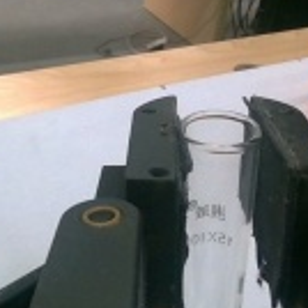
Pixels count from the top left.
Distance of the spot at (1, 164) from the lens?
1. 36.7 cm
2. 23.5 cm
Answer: 1
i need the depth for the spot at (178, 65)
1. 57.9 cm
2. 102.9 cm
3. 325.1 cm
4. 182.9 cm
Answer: 1
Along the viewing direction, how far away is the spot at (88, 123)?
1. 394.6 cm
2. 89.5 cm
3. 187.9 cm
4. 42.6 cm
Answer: 4
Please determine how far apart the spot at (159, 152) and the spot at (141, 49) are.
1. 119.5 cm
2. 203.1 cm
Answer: 2
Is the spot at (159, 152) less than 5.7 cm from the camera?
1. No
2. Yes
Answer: 1
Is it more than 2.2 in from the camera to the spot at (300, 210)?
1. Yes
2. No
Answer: 1
